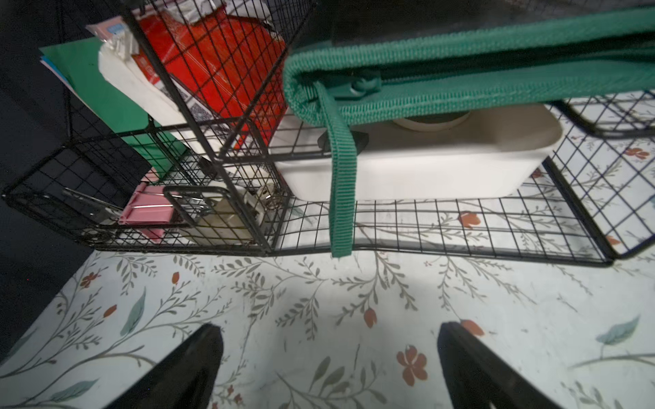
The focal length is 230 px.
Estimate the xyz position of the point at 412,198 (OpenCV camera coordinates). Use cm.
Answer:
(6.5, -0.4, 17.5)

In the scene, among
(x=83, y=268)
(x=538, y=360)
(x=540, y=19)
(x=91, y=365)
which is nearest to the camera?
(x=540, y=19)

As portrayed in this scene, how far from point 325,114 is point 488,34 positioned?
64 millimetres

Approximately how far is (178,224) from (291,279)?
0.304 feet

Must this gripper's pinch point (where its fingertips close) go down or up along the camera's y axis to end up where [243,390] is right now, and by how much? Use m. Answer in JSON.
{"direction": "down", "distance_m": 0.047}

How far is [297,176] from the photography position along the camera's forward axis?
166mm

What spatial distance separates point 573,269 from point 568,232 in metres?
0.03

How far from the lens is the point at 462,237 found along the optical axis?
0.16m

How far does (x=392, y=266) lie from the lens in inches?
6.17

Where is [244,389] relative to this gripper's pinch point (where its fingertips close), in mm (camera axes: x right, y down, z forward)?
(-47, 47, 33)

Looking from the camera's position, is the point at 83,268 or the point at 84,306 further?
the point at 83,268

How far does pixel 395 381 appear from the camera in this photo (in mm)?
119

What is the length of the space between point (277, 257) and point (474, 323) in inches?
5.20

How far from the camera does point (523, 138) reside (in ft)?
0.43

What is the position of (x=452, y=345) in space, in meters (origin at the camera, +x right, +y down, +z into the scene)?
(0.046, 0.049, 0.085)

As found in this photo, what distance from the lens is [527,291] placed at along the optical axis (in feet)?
0.44

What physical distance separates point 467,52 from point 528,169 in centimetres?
9.7

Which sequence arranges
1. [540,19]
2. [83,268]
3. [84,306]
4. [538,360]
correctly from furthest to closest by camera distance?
1. [83,268]
2. [84,306]
3. [538,360]
4. [540,19]

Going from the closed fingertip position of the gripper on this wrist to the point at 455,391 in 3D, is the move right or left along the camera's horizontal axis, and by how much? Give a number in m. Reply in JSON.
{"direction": "right", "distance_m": 0.047}

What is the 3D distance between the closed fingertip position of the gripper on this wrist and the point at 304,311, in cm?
5.7

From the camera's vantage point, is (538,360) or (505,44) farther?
(538,360)

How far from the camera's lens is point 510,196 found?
0.17m

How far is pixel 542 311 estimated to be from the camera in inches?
5.00

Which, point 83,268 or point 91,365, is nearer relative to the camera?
point 91,365

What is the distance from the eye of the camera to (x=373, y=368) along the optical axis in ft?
0.41

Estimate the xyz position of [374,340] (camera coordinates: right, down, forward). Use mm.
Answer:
(27, 74, 132)

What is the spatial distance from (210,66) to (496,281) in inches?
10.42
